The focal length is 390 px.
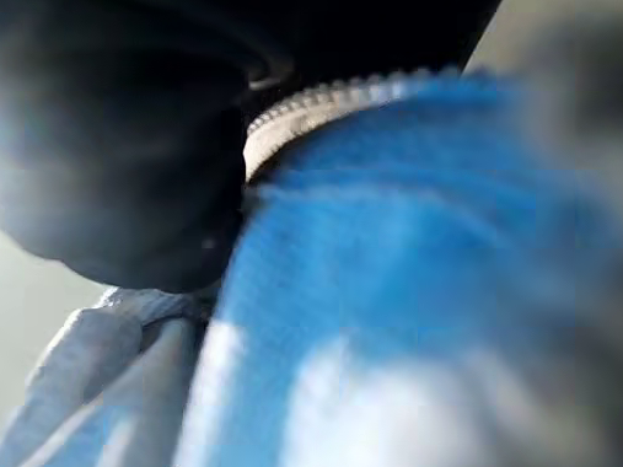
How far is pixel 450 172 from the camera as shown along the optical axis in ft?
0.22

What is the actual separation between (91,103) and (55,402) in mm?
64

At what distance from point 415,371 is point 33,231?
0.07m

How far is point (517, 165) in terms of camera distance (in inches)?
2.51

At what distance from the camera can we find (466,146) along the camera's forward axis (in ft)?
0.23

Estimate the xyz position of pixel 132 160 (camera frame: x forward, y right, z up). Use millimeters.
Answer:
(59, -26, 11)

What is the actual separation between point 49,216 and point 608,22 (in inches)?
6.18

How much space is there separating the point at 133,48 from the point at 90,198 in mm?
26

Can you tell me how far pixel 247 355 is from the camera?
0.06 m

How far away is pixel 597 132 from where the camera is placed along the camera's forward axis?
2.60 inches

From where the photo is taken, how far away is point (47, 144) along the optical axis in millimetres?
57

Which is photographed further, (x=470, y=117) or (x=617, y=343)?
(x=470, y=117)

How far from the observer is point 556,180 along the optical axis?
0.06m

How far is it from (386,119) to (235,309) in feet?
0.15

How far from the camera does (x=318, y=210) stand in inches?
2.79

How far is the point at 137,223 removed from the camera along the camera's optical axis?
0.07m

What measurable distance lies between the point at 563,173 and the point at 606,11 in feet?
0.32

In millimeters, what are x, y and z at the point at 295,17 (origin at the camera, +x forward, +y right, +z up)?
(59, -2, 32)

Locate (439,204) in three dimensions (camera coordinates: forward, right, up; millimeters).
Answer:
(63, 21, 5)

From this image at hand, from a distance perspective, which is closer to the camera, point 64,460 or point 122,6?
point 122,6
